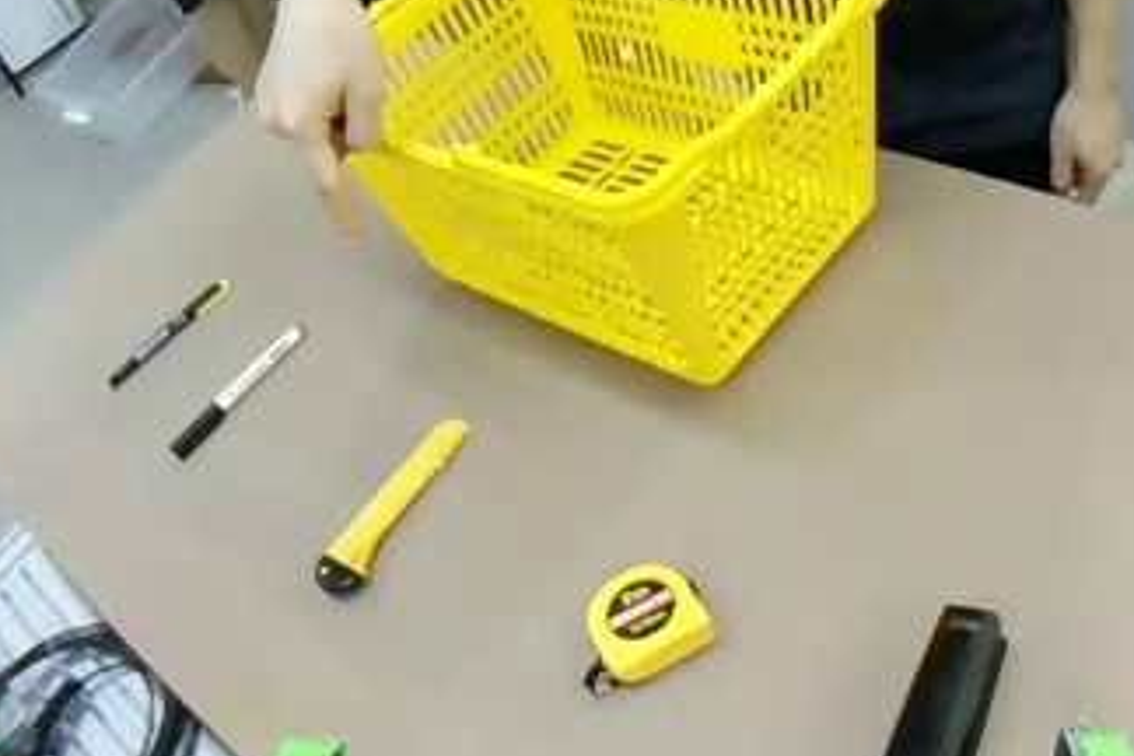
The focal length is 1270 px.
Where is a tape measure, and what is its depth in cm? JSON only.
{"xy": [652, 624], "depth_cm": 66.5}
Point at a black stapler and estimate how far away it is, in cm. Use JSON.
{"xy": [946, 712], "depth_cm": 56.1}
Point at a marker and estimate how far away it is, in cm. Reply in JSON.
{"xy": [190, 439], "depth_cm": 89.3}
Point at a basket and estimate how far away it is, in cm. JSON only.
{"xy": [628, 124], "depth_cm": 98.5}
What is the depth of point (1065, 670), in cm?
59.9
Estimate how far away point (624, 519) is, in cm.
74.1
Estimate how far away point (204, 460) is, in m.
0.89
